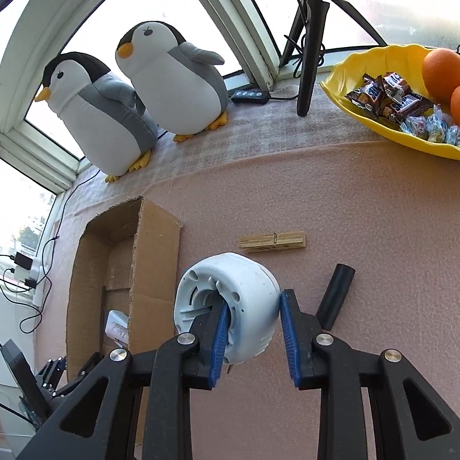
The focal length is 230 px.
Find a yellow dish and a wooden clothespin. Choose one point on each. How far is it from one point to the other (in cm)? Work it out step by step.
Yellow dish: pixel (364, 61), depth ~ 20.4 cm
Wooden clothespin: pixel (272, 242), depth ~ 20.1 cm
Gap in the image plane ~ 26.7 cm
Depth gap = 20.4 - 20.1 = 0.3 cm
Straight-line distance = sqrt(gap in the image plane**2 + depth gap**2) = sqrt(26.7**2 + 0.3**2) = 26.7 cm
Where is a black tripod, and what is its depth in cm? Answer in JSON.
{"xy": [309, 55], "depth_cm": 19.4}
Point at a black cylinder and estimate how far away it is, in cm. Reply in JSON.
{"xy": [335, 298], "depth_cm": 16.0}
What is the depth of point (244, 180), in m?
0.26
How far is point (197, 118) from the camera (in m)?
0.30
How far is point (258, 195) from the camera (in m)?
0.24
